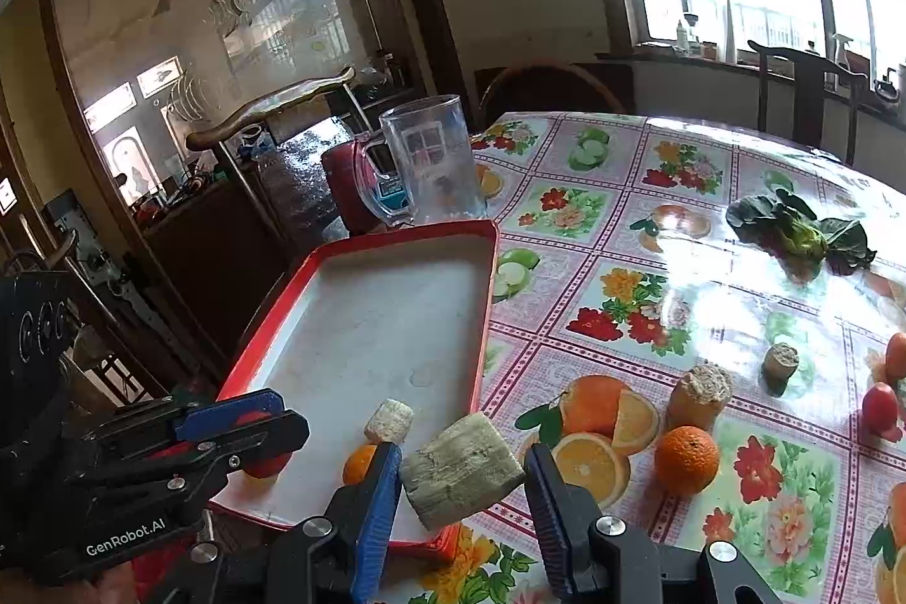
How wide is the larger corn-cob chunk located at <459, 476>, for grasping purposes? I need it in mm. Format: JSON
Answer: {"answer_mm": 34}
